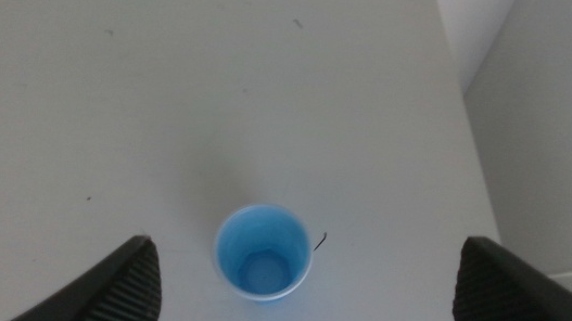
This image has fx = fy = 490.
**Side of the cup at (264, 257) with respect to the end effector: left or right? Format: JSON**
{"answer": "left"}

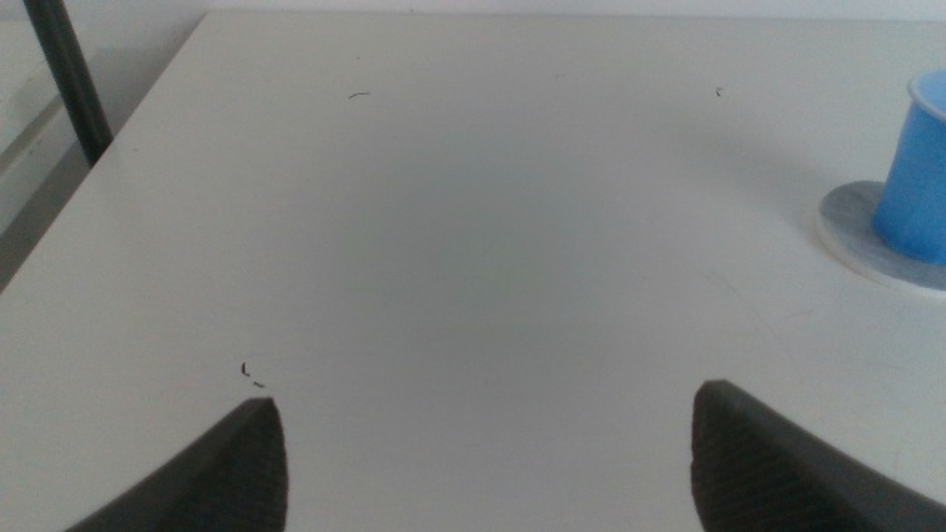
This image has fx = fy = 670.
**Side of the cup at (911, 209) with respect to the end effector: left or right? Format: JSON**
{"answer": "right"}

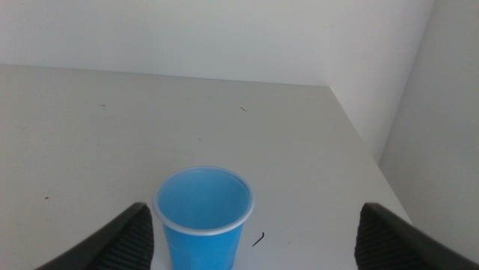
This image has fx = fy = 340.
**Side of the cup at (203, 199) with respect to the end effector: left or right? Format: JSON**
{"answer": "left"}

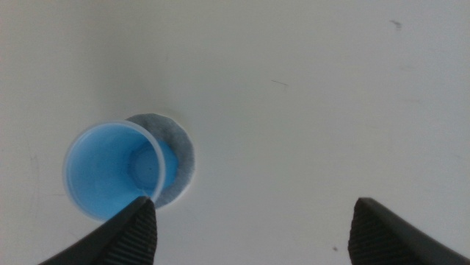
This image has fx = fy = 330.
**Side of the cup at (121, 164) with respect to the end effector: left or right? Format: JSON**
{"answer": "left"}

